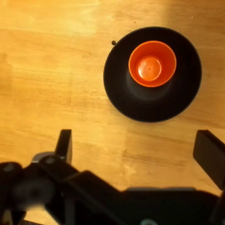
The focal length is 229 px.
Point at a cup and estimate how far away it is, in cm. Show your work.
Location: (152, 62)
Edge pixels: (128, 64), (176, 64)
Apparent size = 176 − 128 = 48 px
Real size ≈ 8.8 cm
Distance = focal length × real size / apparent size = 229 × 8.8 / 48 = 42.0 cm
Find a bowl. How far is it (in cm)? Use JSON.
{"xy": [153, 110], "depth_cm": 46.0}
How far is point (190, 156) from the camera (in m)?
0.483
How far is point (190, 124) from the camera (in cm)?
47.6
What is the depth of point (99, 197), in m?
0.082
